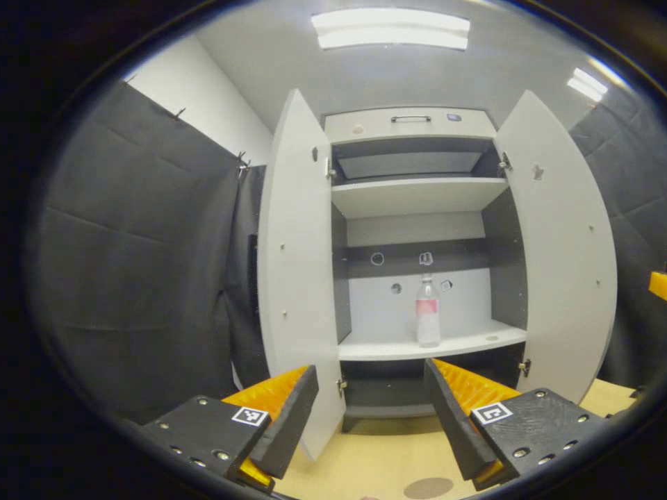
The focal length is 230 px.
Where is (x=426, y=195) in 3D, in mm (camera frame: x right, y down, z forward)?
(267, -184, 592)

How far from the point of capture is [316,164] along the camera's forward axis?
1.580 feet

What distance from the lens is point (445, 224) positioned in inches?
28.42

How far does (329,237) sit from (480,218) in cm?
57.9

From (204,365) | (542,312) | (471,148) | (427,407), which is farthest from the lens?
(204,365)

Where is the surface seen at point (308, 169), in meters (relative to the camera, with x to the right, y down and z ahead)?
(-0.057, -0.189, 0.435)

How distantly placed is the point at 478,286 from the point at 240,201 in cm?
116.6

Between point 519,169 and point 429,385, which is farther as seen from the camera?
point 519,169

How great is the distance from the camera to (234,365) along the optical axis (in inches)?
36.69

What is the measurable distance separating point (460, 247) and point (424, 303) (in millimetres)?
346

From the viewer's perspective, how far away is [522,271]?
1.362 ft

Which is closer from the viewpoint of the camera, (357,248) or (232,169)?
(357,248)

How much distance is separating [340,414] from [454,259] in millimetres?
665

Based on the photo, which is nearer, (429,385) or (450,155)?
(429,385)

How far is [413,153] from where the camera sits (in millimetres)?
617

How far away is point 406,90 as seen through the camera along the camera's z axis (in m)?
1.254

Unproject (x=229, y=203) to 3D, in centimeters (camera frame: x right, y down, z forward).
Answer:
(-57.0, -28.2, 109.5)

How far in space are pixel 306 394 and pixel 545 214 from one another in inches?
20.97

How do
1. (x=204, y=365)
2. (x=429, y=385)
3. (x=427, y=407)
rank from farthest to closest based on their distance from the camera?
(x=204, y=365) → (x=427, y=407) → (x=429, y=385)

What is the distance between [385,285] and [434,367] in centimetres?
63.3

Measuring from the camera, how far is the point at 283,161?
0.332 meters

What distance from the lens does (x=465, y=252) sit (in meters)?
0.688

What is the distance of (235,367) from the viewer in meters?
0.929
